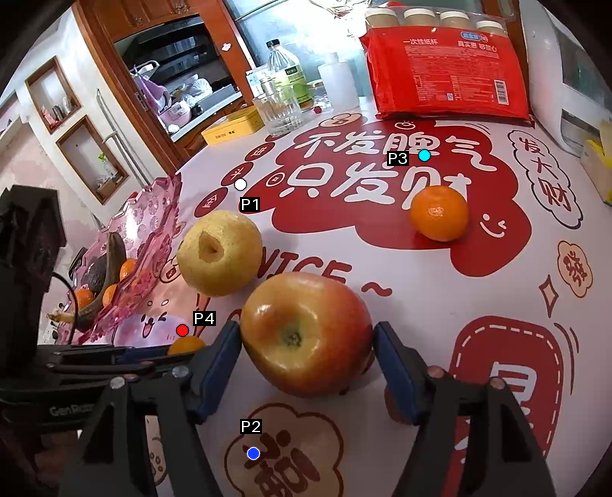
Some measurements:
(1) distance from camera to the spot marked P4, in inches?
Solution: 7.4
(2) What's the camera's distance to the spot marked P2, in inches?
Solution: 4.3
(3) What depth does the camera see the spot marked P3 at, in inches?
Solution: 9.0
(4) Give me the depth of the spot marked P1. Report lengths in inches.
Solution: 12.5
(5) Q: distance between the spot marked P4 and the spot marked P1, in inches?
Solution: 8.7
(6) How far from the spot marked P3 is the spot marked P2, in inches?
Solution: 12.8
